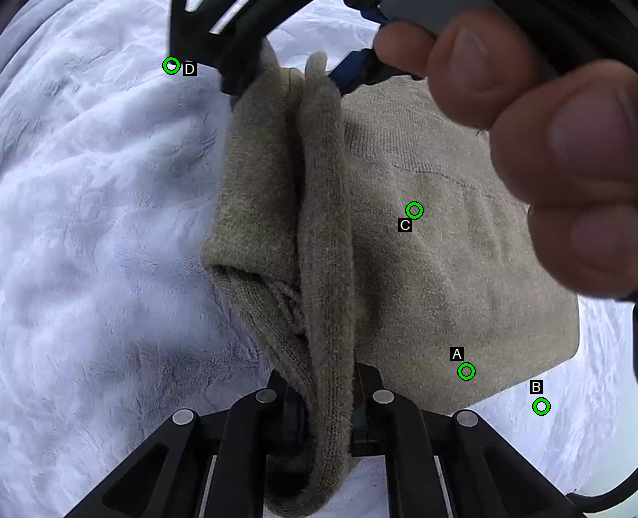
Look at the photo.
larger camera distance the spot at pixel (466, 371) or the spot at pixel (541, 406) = spot at pixel (541, 406)
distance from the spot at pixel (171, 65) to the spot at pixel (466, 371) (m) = 0.356
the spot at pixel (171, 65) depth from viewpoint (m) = 0.174
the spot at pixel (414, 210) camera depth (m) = 0.186
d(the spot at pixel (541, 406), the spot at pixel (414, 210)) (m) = 0.273
